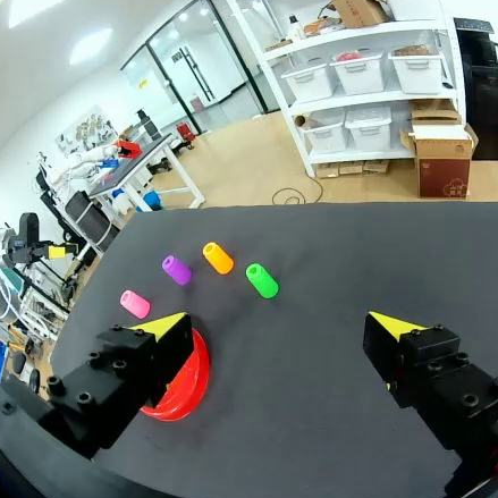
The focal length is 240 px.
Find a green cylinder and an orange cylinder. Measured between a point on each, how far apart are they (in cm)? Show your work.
Green cylinder: pixel (258, 275), depth ≈ 32.2 cm
Orange cylinder: pixel (214, 254), depth ≈ 39.2 cm
Gap across the image ≈ 8.4 cm
Depth gap = 39.2 - 32.2 = 7.0 cm
Straight-line distance = √(gap across the image² + depth gap²) = √(8.4² + 7.0²) = 10.9 cm
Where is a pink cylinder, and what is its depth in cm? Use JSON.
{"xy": [134, 303], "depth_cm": 38.5}
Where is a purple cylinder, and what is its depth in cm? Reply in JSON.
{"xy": [175, 268], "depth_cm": 40.2}
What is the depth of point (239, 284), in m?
0.39
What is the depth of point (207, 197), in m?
2.29
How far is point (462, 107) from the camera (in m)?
1.07
